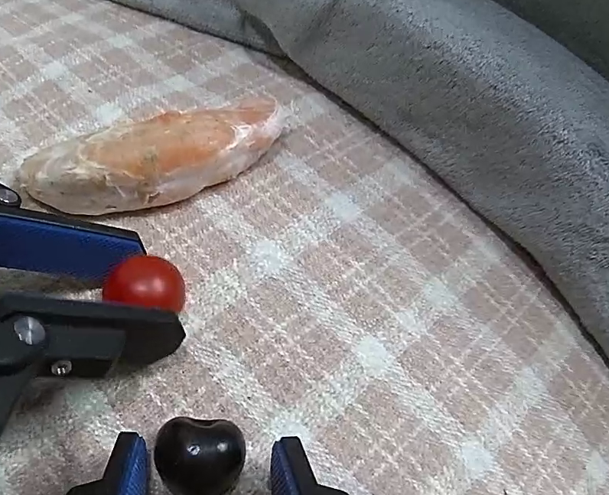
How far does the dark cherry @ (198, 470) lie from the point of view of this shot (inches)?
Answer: 4.2 in
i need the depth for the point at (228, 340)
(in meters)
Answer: 0.143 m
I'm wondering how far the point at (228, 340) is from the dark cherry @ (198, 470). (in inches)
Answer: 1.8 in
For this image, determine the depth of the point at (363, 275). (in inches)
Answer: 6.6 in
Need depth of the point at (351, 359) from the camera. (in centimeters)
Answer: 14.8 cm
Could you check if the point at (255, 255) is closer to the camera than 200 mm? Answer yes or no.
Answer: Yes
